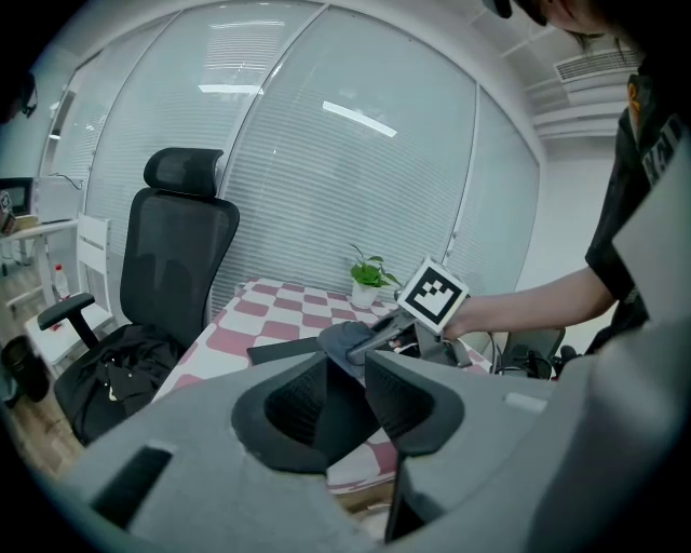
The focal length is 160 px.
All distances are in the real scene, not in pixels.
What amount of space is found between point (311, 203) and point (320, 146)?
0.244m

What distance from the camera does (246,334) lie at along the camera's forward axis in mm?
296

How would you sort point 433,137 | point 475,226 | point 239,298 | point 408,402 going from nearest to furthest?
1. point 408,402
2. point 239,298
3. point 433,137
4. point 475,226

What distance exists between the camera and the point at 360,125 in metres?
0.556

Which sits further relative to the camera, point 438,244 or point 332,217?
point 438,244

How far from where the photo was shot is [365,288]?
0.580 metres

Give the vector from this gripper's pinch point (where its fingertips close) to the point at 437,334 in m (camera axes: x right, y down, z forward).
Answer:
(0.101, 0.017, 0.061)

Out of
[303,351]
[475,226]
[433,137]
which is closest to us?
[303,351]

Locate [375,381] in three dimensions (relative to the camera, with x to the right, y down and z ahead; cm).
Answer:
(2.0, 7.2, 9.7)

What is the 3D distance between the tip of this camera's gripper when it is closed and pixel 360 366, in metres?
0.151

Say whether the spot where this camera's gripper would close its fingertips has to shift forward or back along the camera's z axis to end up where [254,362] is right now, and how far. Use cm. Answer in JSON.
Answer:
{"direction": "forward", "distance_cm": 11.6}

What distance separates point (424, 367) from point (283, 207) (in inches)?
26.45

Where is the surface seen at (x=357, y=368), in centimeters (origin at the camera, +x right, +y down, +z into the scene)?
(2.0, 14.6, 23.2)

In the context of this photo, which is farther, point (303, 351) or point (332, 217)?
point (332, 217)

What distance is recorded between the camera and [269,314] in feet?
1.287

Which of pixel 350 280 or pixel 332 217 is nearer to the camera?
pixel 332 217

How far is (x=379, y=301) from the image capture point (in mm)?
742

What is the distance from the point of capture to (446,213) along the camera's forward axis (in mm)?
739

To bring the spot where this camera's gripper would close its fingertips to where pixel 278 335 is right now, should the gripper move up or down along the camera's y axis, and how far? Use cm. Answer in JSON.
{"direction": "down", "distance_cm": 8.0}

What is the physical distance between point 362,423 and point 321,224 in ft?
2.077

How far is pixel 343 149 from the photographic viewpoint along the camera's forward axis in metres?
0.576

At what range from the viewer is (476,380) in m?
0.055

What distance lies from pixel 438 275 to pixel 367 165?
0.637 m

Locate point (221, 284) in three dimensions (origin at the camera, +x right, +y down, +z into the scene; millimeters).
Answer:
(-542, 44, 618)

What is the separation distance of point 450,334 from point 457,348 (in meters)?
0.041

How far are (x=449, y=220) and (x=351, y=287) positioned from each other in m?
0.627

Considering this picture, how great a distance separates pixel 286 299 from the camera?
19.85 inches
